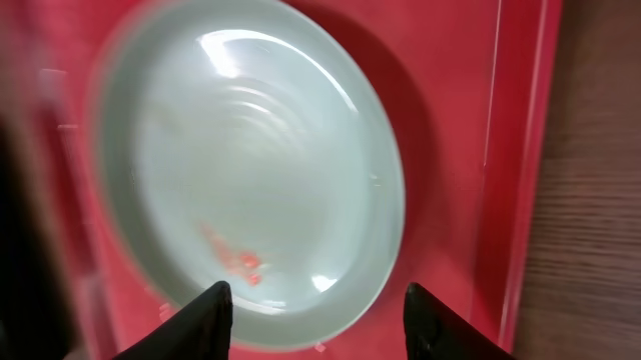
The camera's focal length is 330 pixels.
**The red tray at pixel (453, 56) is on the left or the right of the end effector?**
Right.

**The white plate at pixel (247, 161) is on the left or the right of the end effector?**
Left.

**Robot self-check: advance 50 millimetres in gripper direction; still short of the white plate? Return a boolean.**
True

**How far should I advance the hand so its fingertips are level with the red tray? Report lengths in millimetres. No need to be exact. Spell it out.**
Sixty-three millimetres.

